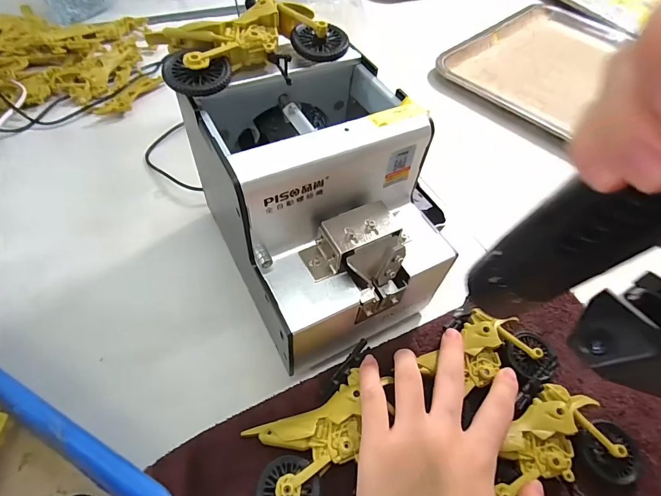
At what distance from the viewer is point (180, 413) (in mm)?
250

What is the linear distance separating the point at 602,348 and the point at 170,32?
0.280m

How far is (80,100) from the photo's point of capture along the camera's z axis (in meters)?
0.421

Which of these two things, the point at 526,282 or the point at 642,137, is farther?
the point at 526,282

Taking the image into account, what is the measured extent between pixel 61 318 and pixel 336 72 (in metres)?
0.279

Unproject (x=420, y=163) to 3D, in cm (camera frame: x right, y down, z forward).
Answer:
(5.9, -5.6, 24.4)

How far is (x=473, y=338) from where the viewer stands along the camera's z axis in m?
0.275

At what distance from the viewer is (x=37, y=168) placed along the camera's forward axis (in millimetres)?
367

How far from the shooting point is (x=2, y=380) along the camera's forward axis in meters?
0.225

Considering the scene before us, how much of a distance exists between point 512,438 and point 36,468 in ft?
0.966

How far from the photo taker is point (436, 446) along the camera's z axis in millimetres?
205

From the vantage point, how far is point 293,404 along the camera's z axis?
0.837 ft

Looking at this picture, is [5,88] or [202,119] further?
[5,88]

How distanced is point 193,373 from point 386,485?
0.155 meters

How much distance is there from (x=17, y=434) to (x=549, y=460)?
332 mm

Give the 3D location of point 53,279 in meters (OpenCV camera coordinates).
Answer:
(-0.227, 0.026, 0.303)

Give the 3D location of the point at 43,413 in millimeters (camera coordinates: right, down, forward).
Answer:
(-170, 98, 219)

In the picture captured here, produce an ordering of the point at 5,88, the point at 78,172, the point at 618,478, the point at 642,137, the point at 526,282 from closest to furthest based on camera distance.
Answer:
1. the point at 642,137
2. the point at 526,282
3. the point at 618,478
4. the point at 78,172
5. the point at 5,88

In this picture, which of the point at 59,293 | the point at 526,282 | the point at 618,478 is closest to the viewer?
the point at 526,282

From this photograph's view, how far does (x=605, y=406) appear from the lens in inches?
10.57

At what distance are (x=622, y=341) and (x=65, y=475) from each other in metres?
0.303

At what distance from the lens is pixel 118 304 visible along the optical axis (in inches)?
11.84

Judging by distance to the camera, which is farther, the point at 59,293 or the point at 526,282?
the point at 59,293
